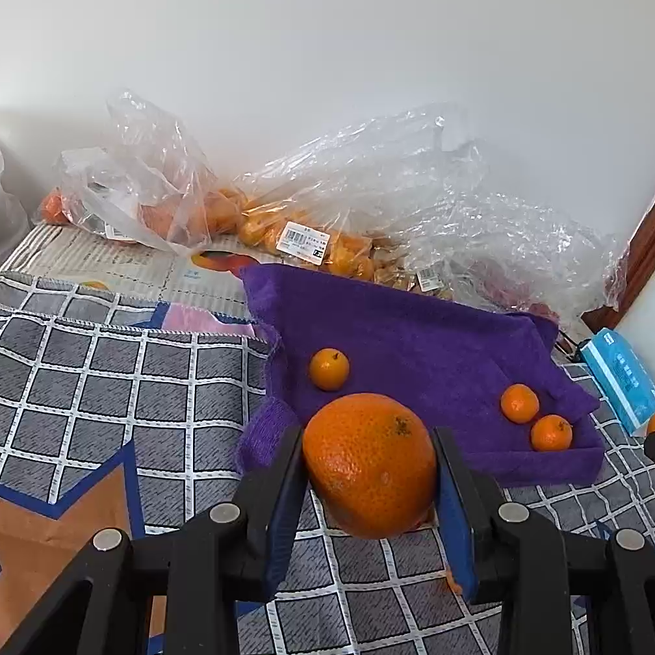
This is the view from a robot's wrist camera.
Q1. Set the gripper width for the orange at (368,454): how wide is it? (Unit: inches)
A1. Around 1.3 in, I'd say.

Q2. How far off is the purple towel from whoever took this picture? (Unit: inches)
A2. About 16.3 in.

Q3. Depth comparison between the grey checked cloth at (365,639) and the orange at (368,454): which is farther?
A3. I think the grey checked cloth.

